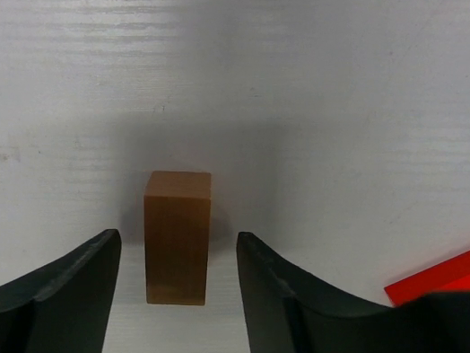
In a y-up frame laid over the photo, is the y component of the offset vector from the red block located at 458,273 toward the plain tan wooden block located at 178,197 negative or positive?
positive
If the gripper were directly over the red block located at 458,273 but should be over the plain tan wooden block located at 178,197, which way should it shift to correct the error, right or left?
left
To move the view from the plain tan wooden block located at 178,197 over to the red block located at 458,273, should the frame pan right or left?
right
